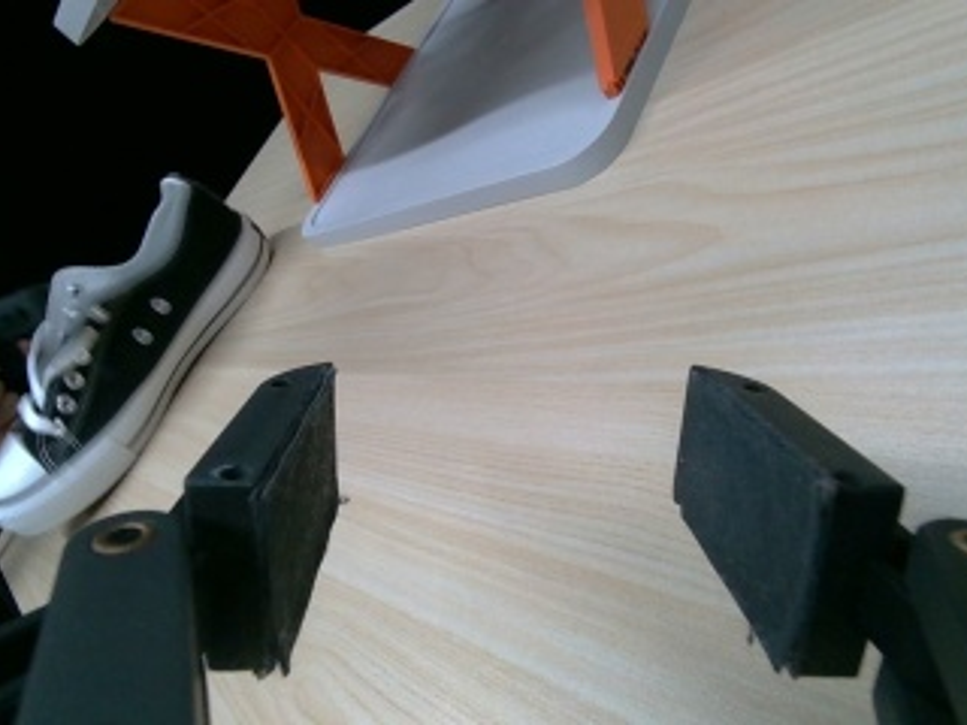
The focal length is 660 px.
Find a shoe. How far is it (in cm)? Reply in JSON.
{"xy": [140, 312], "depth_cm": 41.2}
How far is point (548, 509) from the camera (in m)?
0.179
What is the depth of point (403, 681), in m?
0.179
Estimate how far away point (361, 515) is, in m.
0.234
